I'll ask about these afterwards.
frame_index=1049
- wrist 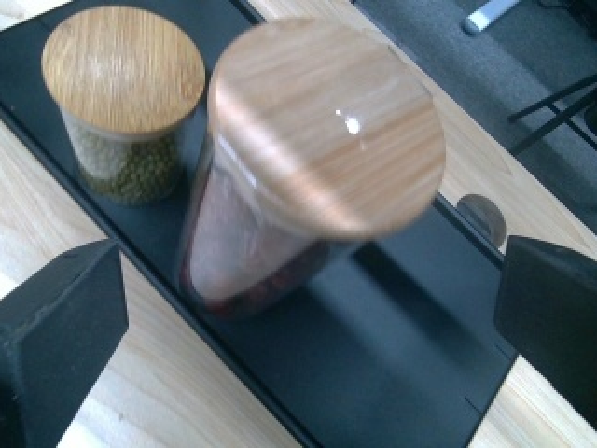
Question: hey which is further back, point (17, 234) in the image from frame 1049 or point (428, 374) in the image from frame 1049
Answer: My answer is point (428, 374) in the image from frame 1049.

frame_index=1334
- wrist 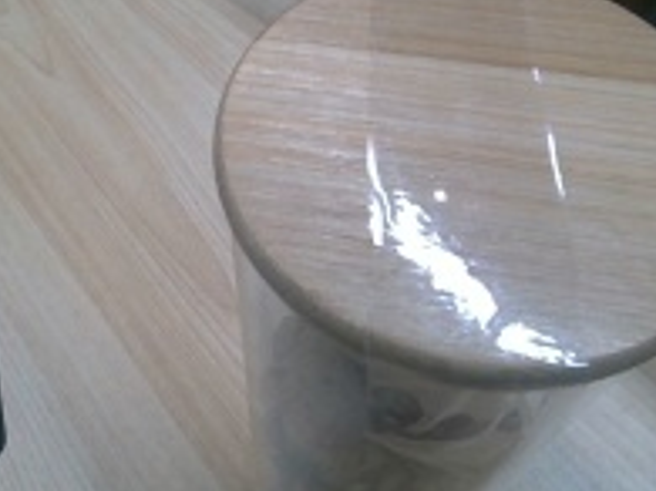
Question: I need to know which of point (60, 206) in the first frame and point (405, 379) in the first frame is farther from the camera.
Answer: Point (405, 379) in the first frame is deeper.

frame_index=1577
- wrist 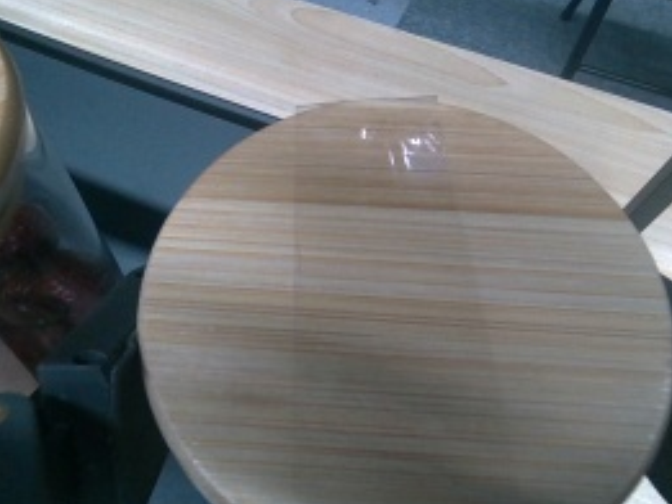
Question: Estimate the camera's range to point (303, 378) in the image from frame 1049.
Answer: The depth is 26.5 cm.

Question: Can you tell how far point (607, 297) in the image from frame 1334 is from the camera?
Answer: Close to 9.1 cm.

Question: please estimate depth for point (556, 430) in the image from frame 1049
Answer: Maybe 31.4 cm.

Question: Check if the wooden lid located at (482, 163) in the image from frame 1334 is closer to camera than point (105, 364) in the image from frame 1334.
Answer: Yes

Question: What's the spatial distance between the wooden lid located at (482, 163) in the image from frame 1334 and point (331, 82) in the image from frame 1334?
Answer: I get 2.5 cm.

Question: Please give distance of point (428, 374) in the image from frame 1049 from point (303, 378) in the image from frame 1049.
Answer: They're about 9.5 cm apart.

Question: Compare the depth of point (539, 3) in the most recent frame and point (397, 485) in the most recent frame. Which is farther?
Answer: Probably point (539, 3) in the most recent frame.

